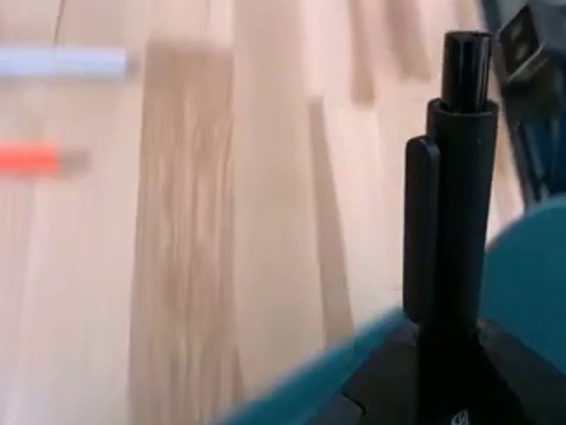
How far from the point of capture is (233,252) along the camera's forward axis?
293 millimetres

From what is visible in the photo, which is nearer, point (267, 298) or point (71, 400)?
point (71, 400)

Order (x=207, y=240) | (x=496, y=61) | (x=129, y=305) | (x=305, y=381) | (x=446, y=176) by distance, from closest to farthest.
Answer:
(x=446, y=176), (x=305, y=381), (x=129, y=305), (x=207, y=240), (x=496, y=61)

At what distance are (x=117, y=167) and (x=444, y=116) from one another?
0.24 metres

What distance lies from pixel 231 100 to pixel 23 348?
0.540 ft

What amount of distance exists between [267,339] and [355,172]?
11.3cm

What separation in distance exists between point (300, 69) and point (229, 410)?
0.21 meters

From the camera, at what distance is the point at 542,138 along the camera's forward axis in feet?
1.16

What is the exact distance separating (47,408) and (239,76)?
0.20 metres

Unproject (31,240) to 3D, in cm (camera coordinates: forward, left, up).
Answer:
(27.5, 11.1, -1.3)

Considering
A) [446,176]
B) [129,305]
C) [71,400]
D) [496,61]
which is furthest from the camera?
[496,61]

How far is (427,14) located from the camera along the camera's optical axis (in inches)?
15.98

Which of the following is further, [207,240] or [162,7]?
[162,7]

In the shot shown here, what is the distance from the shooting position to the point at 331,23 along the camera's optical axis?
378 mm

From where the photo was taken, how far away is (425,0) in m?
0.41

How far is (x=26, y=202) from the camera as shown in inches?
11.10

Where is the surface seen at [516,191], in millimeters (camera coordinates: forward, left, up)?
(355, -157, 14)

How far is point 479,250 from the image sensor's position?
85 millimetres

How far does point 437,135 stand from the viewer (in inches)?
3.14

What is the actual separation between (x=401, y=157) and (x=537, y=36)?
0.401 ft

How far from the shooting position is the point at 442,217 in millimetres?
83

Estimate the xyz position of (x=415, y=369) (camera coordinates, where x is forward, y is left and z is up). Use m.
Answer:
(0.079, -0.019, -0.023)

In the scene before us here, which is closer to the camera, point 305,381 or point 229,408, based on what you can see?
point 305,381
